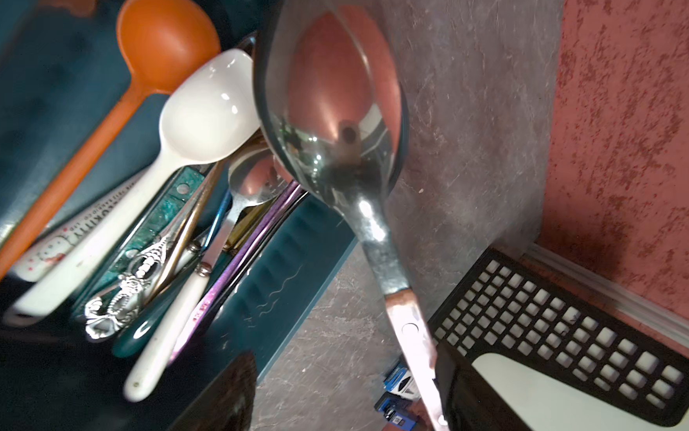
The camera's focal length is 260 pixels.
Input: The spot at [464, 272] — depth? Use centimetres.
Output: 48.6 cm
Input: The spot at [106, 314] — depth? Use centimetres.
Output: 15.8 cm
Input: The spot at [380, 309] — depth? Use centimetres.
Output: 36.9 cm
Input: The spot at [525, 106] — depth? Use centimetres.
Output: 36.6 cm
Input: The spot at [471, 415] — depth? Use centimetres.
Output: 7.2 cm
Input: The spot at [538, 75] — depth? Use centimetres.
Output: 35.4 cm
